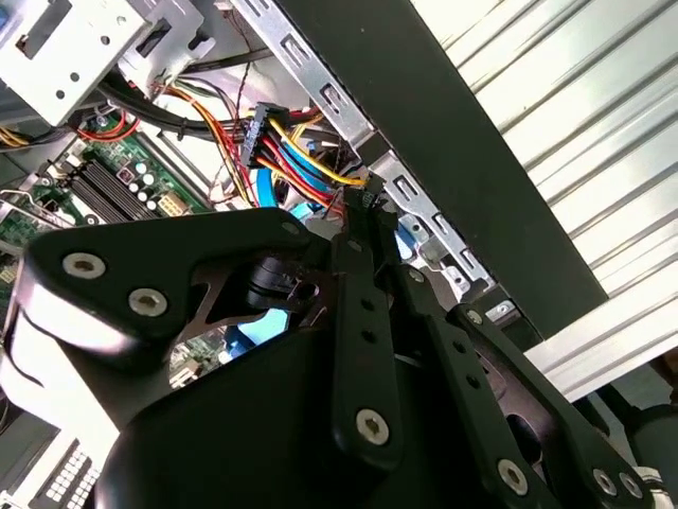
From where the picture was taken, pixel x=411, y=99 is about 6 in away.
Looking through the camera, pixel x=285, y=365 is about 3 in away.
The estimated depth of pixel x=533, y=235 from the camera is 7 in.
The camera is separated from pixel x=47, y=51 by 6 in.
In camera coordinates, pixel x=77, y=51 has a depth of 6 in.
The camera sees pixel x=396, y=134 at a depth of 7 in.
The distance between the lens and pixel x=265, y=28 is 6 in.
